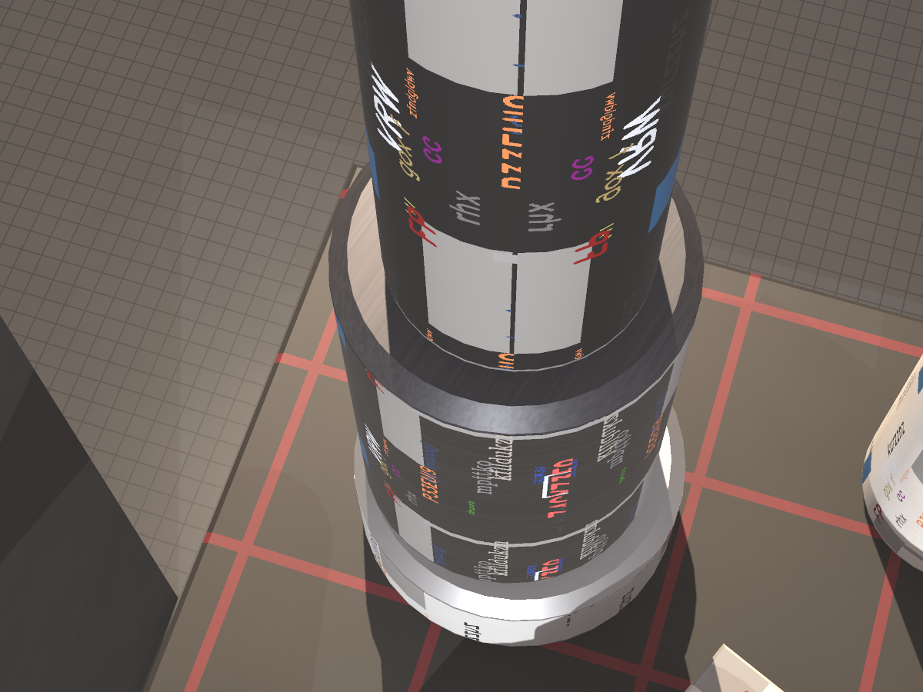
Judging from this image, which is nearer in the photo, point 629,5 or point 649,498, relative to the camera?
point 629,5

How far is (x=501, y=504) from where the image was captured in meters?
0.354

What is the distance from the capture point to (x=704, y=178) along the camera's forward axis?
1.345 m

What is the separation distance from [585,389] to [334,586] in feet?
0.514

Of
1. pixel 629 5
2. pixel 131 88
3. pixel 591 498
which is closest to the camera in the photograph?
pixel 629 5

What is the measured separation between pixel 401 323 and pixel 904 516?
0.170m

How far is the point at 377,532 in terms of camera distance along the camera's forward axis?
42.2 cm

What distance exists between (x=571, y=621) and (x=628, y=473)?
0.233 feet

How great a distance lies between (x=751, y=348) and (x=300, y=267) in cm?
86.9

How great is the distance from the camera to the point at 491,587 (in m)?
0.413

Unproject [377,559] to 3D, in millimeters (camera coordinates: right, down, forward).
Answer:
(-22, 56, 443)

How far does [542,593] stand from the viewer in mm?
412

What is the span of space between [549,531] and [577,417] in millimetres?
65

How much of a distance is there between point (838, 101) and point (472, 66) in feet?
3.942

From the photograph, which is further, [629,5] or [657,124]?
[657,124]

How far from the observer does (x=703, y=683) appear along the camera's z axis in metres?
0.396

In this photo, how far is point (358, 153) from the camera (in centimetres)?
135.8

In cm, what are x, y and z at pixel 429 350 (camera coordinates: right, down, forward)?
(-0.6, 0.1, 31.9)

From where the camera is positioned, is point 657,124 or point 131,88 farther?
point 131,88

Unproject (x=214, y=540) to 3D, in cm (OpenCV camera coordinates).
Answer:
(-6.7, 5.3, 45.5)

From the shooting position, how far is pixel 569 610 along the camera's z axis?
1.358 feet

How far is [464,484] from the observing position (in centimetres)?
34.7

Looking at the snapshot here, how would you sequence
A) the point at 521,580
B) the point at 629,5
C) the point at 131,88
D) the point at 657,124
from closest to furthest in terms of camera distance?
the point at 629,5, the point at 657,124, the point at 521,580, the point at 131,88
